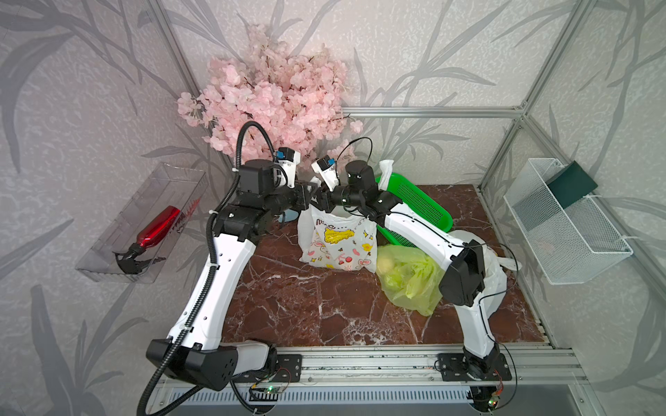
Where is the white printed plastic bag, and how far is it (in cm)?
(512, 265), 90.4 cm
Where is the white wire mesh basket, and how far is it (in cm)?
(578, 246), 61.6 cm
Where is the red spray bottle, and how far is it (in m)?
(156, 231), 0.643 m
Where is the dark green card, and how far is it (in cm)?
(572, 183), 73.9 cm
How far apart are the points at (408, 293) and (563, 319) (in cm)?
52.9
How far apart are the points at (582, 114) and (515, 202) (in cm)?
31.3
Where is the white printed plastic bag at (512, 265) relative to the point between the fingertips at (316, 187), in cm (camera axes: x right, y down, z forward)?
66.7, 25.9, 20.9
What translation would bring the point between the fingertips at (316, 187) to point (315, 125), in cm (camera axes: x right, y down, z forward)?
-1.2, -18.8, 5.9
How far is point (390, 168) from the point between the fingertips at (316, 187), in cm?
22.7
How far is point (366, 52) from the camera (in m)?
0.832
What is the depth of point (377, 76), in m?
0.888
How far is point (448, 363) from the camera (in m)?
0.755
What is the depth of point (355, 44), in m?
0.812
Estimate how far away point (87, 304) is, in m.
0.558
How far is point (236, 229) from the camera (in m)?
0.457
